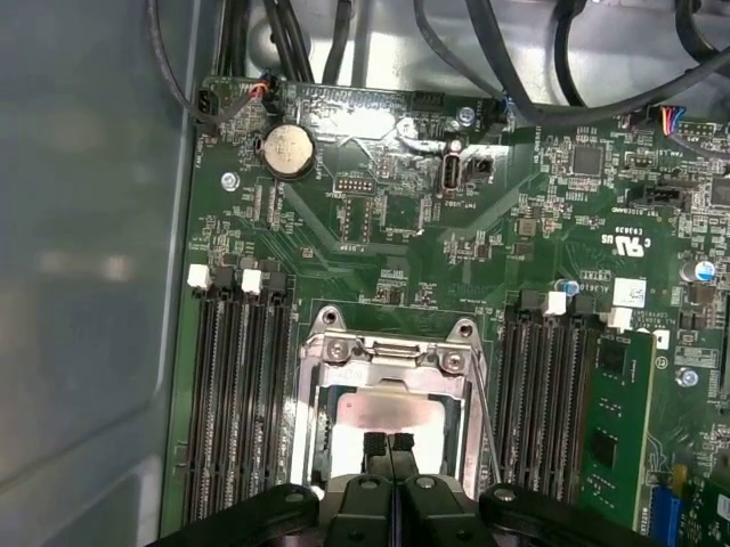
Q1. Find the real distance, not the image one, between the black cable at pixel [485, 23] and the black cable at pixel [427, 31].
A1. 17 mm.

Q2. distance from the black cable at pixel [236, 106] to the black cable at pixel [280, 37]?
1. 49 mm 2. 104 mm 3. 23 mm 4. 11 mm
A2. 1

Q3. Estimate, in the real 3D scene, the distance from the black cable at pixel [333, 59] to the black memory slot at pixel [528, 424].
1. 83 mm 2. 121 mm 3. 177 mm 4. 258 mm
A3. 3

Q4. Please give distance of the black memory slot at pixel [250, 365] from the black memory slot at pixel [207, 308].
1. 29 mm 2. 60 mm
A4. 1

